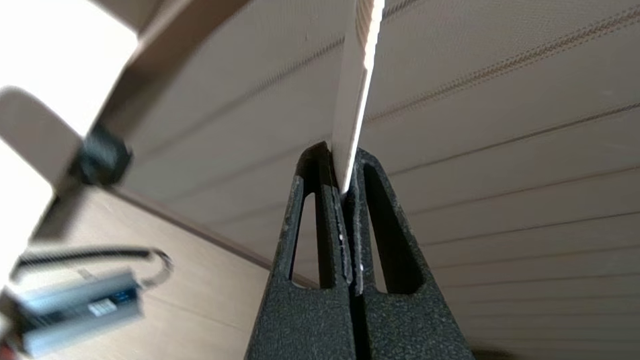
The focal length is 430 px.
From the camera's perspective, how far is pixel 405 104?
0.522 meters

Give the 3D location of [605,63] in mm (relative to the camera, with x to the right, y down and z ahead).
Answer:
(271, -111, 419)

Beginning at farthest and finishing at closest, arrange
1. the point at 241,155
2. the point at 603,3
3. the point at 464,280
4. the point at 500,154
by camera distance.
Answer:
1. the point at 464,280
2. the point at 241,155
3. the point at 500,154
4. the point at 603,3

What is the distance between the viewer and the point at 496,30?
0.412 meters

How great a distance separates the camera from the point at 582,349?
46.80 inches

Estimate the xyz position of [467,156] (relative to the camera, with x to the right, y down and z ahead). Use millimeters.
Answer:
(194, -32, 583)

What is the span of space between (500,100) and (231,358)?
894 mm

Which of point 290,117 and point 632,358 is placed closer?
point 290,117

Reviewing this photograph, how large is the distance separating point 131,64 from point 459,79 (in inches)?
14.19

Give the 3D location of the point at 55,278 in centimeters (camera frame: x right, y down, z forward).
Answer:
(-53.4, 19.7, 84.7)

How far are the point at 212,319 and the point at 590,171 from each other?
862 mm

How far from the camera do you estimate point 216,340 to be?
1.056m

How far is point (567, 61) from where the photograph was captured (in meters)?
0.426

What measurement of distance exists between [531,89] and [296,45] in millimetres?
255

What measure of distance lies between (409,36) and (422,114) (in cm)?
11.9

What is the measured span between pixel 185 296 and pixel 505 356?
1.034 m

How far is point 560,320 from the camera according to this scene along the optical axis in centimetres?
103.9

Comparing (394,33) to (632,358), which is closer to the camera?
(394,33)

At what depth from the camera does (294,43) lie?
1.552 ft

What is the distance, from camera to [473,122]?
1.728 feet

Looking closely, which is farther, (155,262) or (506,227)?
(155,262)

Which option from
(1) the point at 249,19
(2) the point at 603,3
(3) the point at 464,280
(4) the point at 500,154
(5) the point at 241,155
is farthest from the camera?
(3) the point at 464,280

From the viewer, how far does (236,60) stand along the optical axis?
0.516 meters
